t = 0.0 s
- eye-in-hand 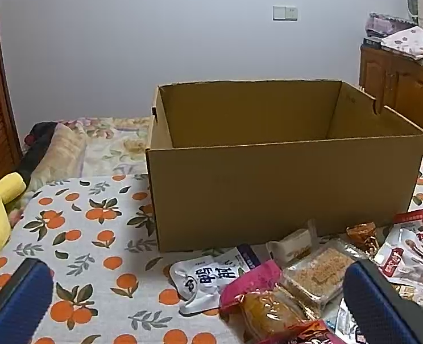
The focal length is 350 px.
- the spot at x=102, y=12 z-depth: 1.89 metres
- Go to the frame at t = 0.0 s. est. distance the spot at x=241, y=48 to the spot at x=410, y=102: 1.10 metres
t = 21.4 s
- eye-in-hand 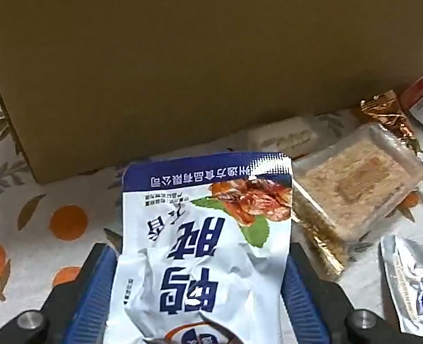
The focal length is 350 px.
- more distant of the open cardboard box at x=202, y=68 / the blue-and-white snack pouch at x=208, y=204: The open cardboard box
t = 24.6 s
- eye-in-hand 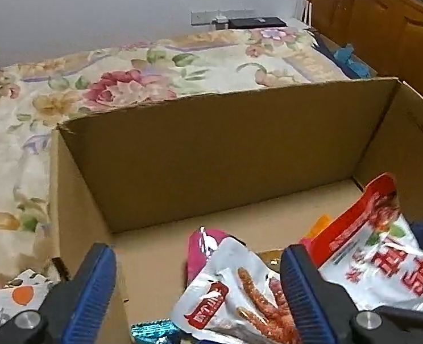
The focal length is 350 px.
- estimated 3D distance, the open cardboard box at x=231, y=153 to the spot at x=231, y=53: 0.97 metres
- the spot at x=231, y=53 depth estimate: 1.17 metres
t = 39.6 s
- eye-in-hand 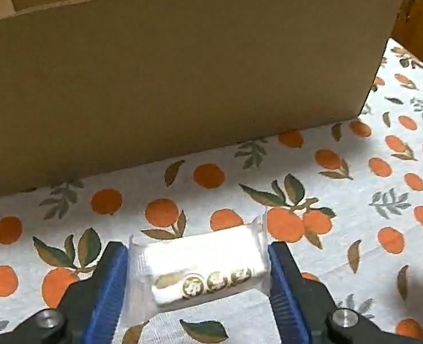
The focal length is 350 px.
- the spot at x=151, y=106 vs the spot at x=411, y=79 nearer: The spot at x=151, y=106
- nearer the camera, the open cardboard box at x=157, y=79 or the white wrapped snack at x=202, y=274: The white wrapped snack
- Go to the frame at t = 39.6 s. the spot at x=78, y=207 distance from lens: 0.21 metres
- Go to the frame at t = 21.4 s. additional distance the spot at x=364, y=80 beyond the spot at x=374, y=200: 0.05 metres
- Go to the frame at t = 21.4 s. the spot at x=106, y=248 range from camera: 0.11 metres
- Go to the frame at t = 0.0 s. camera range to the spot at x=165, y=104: 0.52 metres
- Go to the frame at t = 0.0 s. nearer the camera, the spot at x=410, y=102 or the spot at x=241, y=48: The spot at x=410, y=102
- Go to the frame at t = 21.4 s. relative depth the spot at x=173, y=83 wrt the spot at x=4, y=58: 0.05 metres
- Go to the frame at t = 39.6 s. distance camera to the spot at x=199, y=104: 0.21 metres
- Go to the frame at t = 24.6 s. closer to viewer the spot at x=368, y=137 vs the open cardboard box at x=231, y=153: The open cardboard box at x=231, y=153
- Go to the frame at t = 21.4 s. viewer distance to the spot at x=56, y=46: 0.12 metres
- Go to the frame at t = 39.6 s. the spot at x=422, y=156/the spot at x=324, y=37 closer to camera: The spot at x=324, y=37
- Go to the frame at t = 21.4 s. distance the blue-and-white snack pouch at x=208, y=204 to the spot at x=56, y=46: 0.09 metres
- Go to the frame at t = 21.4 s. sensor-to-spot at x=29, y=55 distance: 0.12 metres
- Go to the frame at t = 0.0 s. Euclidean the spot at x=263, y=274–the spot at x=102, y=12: 2.04 metres
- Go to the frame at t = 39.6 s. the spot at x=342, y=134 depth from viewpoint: 0.27 metres
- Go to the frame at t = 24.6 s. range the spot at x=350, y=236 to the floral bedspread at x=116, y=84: 0.95 metres
